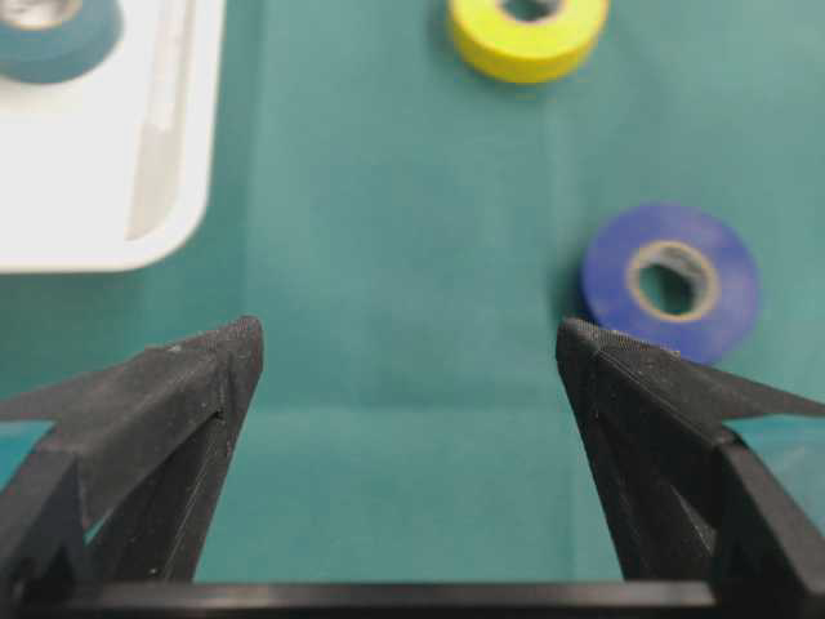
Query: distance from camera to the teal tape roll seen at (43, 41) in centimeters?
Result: Somewhere near 36.9 centimetres.
